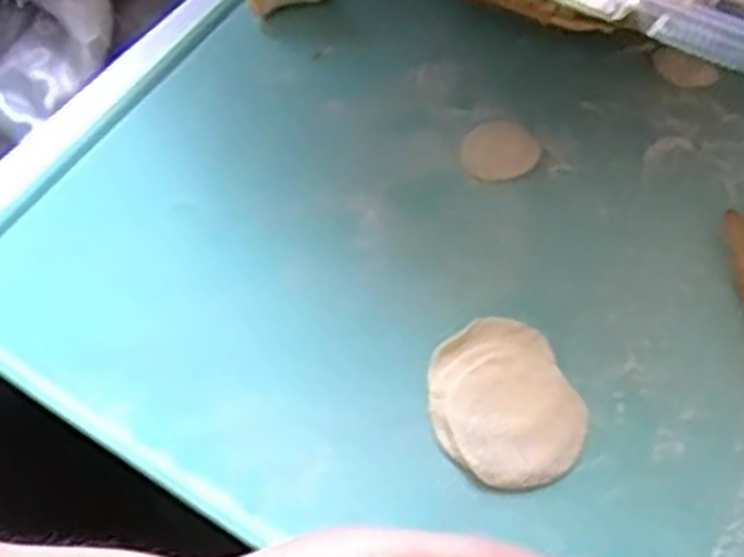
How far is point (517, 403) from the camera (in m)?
0.424
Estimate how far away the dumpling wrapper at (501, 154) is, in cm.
50.3
